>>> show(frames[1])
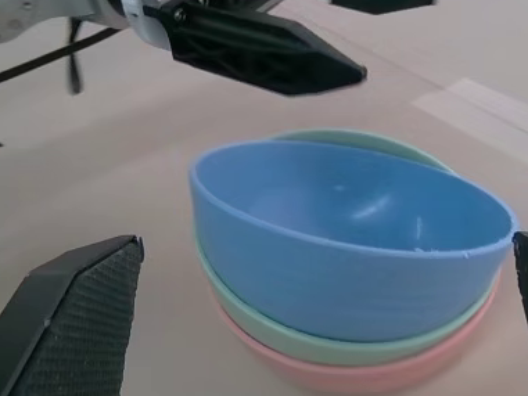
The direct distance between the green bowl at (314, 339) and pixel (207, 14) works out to 13.3 cm.
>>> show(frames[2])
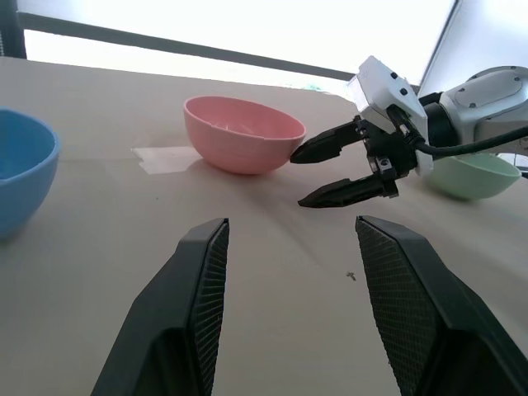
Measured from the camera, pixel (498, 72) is 27.2 cm away.
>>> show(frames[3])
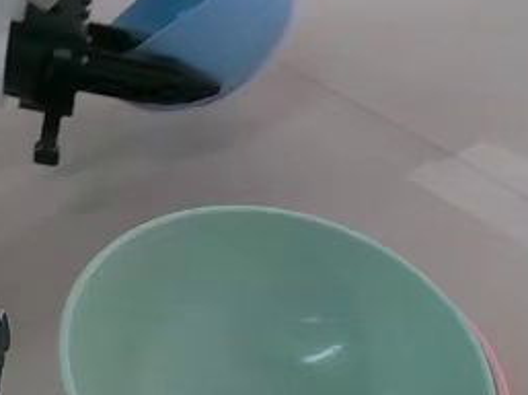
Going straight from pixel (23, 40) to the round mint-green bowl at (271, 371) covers 19.1 cm.
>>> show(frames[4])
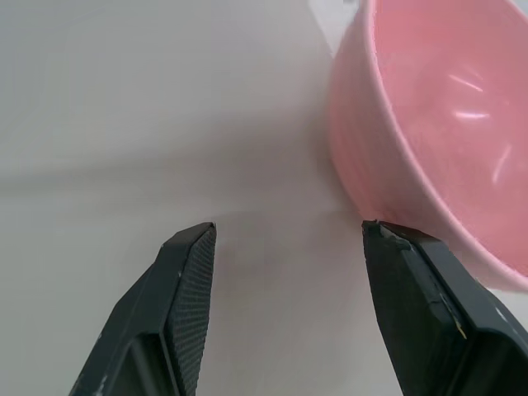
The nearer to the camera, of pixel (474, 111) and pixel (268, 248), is pixel (268, 248).
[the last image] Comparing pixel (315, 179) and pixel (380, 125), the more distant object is pixel (315, 179).
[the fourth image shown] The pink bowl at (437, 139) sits 15.4 cm from the camera.
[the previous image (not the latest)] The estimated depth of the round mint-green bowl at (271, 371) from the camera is 28.8 cm.
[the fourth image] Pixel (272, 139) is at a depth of 15.0 cm.
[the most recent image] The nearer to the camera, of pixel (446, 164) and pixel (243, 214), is pixel (243, 214).
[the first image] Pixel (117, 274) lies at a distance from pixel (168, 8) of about 15.2 cm.
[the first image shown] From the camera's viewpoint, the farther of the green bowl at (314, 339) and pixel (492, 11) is pixel (492, 11).
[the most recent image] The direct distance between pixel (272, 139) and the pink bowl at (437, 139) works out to 7.9 cm.
